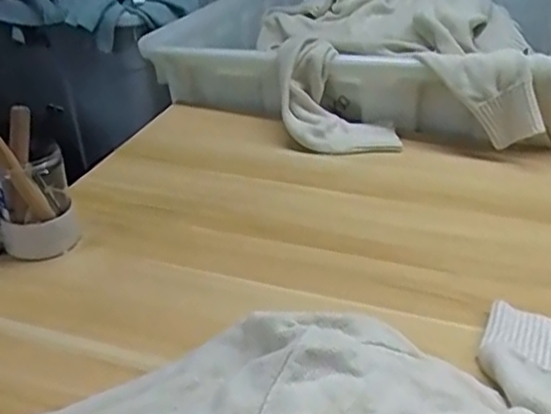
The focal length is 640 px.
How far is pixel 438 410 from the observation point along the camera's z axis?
1.549 feet

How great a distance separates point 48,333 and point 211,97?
0.620 meters

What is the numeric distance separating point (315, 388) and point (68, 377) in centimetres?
23.4

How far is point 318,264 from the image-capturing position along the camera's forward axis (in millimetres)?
727

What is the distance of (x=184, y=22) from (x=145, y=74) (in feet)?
0.792

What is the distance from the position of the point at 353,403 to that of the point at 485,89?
58.3cm

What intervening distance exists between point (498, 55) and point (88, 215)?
0.598 metres

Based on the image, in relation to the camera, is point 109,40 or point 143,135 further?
point 109,40

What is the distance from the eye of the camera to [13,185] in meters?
0.696

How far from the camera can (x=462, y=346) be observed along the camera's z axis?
60.5 centimetres

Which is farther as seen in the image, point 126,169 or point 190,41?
point 190,41

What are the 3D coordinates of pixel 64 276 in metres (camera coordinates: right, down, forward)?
(-0.226, 0.074, 0.692)

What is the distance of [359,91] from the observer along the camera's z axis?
3.372 ft

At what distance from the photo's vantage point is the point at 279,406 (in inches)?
18.20

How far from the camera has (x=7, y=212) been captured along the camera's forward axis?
0.709 meters

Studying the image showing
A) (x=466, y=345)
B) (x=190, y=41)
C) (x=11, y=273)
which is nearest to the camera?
(x=466, y=345)

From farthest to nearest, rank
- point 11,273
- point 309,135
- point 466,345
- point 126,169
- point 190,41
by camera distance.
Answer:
1. point 190,41
2. point 309,135
3. point 126,169
4. point 11,273
5. point 466,345

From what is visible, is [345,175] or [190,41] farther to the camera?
[190,41]

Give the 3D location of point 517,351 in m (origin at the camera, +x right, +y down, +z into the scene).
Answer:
(0.217, 0.129, 0.582)

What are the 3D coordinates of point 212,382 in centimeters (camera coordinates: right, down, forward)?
(-5.0, 13.7, 50.8)

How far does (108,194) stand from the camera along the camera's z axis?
0.803m

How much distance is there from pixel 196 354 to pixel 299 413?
129 mm

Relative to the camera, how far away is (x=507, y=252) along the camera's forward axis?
0.734m
